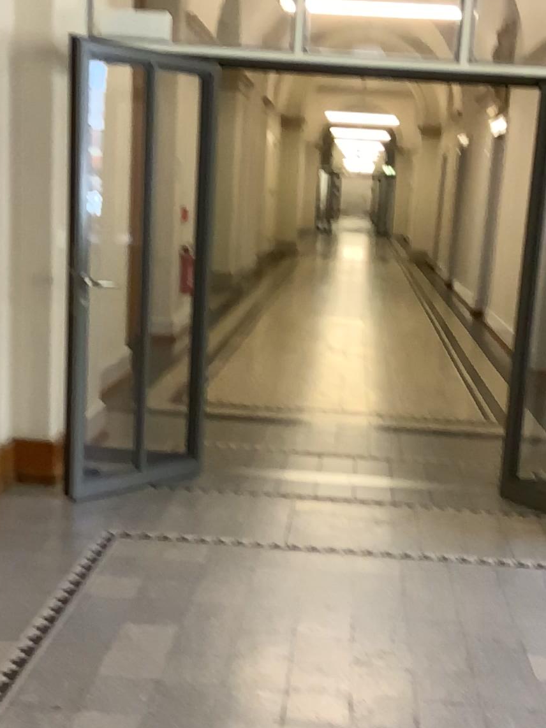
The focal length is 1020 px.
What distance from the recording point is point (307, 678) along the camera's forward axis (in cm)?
323

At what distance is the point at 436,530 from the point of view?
469cm

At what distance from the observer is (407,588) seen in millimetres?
4003

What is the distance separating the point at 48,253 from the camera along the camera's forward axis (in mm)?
5000

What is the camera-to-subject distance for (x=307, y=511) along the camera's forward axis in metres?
4.86

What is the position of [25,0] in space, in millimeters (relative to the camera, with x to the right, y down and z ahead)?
(-1143, -1683, 4785)

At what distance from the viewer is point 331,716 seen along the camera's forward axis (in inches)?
118

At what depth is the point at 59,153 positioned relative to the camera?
4.89 metres

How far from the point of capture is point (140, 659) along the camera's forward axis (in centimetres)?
330

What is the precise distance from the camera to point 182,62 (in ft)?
16.1
